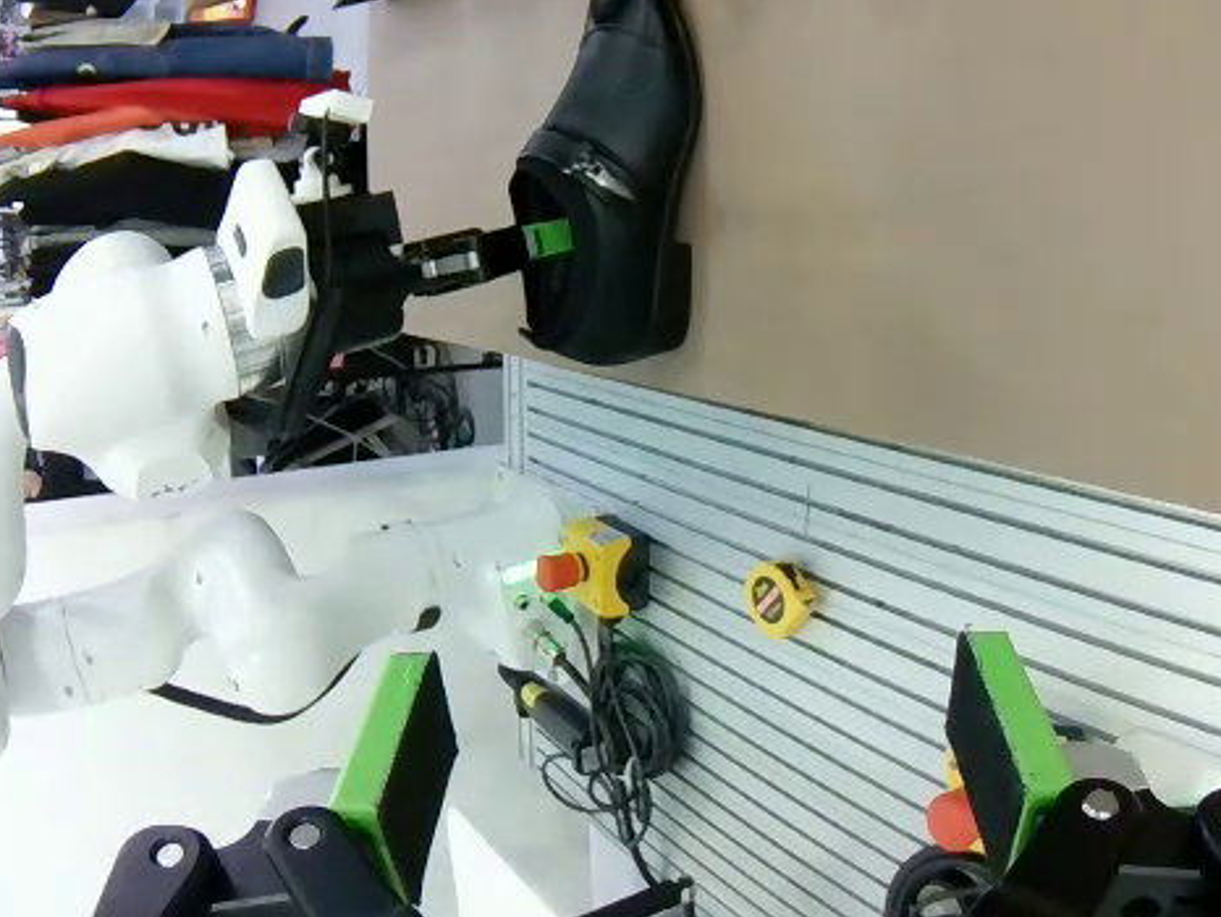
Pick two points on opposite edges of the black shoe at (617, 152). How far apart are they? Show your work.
Actual span ≈ 10.2 cm
Opposite edges: (527, 147), (689, 156)
Span in the image = √((689 - 527)² + (156 - 147)²) = 162 px
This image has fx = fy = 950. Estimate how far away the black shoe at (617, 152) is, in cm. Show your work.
Distance = focal length × actual span / span in the image = 950 × 10.2 / 162 = 59.8 cm
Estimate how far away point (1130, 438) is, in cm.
37.6
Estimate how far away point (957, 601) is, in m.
0.63
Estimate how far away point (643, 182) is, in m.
0.56
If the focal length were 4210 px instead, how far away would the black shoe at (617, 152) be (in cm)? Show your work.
Distance = focal length × actual span / span in the image = 4210 × 10.2 / 162 = 265.1 cm
